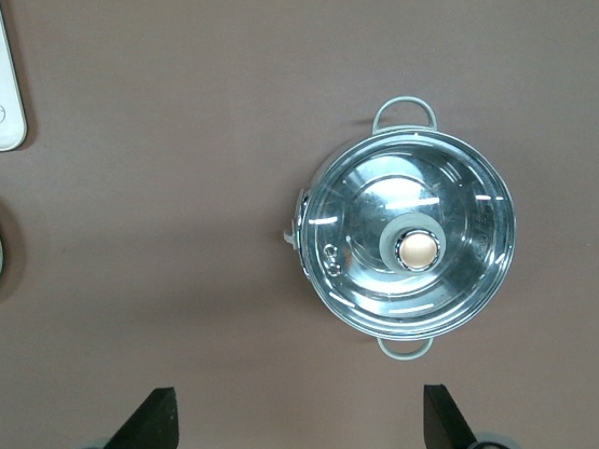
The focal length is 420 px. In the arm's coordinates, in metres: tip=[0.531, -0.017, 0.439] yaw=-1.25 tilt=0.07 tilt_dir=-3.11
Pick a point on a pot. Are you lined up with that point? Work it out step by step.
Pot: pixel (402, 236)
Where the gripper would land: (321, 243)
Error right in the picture ≈ 0.082 m
Error up in the picture ≈ 0.017 m
Picture right, in the arm's axes = (cos(yaw), sin(yaw)) = (cos(-1.25), sin(-1.25)) = (0.315, -0.949)
Picture up, in the arm's axes = (-sin(yaw), cos(yaw)) = (0.949, 0.315)
Move = error right × picture right + error up × picture up = 0.082 × (0.315, -0.949) + 0.017 × (0.949, 0.315) = (0.042, -0.072) m
Target = tip + move = (0.531, -0.017) + (0.042, -0.072) = (0.573, -0.089) m
Length of the move = √(0.042² + (-0.072)²) = 0.083 m
Lined up (within 0.02 m)? 0.083 ≥ 0.02, so no
